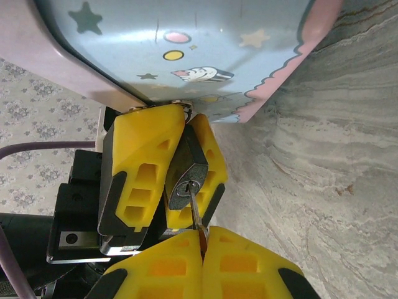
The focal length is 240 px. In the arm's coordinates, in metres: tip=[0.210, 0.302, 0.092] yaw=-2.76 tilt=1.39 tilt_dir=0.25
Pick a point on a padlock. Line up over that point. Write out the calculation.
Padlock: at (185, 175)
Spot straight below the gripper: (370, 217)
Gap right in the picture ≈ -0.019 m
Gap up in the picture ≈ 0.020 m
Picture right, in the arm's axes = (cos(yaw), sin(yaw)) = (cos(-2.76), sin(-2.76)) = (-0.928, -0.372)
Picture up, in the arm's axes = (-sin(yaw), cos(yaw)) = (0.372, -0.928)
Move = gap right × picture right + gap up × picture up = -0.019 × (-0.928, -0.372) + 0.020 × (0.372, -0.928) = (0.025, -0.011) m
Target = tip + move = (0.210, 0.302) + (0.025, -0.011) = (0.235, 0.291) m
Distance to move = √(0.025² + (-0.011)²) = 0.027 m
Lined up already (within 0.02 m)? 0.027 ≥ 0.02, so no
